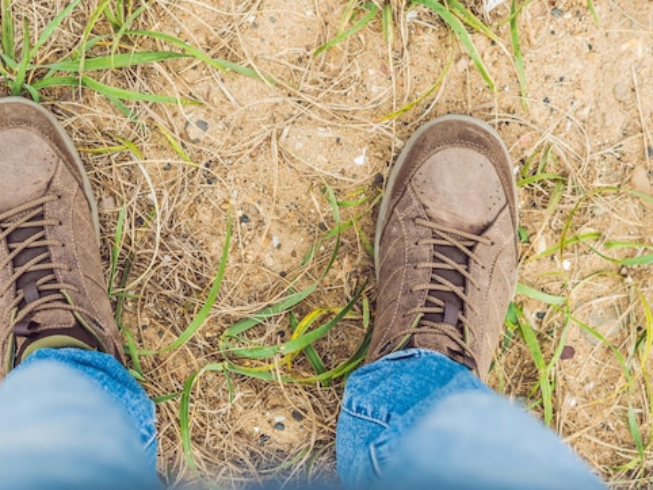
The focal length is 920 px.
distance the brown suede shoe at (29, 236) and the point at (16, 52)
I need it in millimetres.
Estimated: 143 millimetres.

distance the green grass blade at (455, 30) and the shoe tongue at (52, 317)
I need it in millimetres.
Estimated: 374 millimetres.

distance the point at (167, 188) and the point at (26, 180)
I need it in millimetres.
Estimated: 110 millimetres.

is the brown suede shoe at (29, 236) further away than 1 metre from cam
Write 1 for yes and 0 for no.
0

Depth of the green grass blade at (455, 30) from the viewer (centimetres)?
Somewhere near 68.9 centimetres.

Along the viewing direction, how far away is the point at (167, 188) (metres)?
I'd say 0.719 metres.

